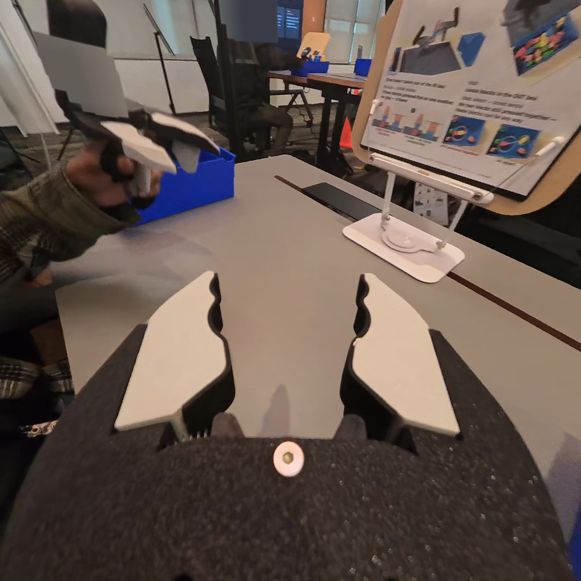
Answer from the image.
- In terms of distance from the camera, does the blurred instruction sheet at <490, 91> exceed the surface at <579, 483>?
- yes
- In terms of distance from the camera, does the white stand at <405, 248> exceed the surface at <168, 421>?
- yes
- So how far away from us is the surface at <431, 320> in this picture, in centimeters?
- 38.7 cm
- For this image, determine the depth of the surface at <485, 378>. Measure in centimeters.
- 32.3 cm
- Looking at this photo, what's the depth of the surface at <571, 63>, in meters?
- 0.271 m
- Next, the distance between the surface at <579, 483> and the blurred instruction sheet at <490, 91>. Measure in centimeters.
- 46.7 cm
